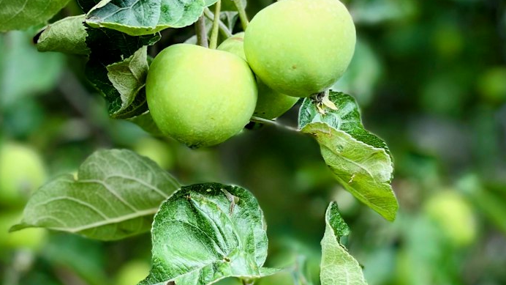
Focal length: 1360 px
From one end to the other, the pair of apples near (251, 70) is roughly 0.107 m.
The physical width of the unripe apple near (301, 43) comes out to 0.053 m.
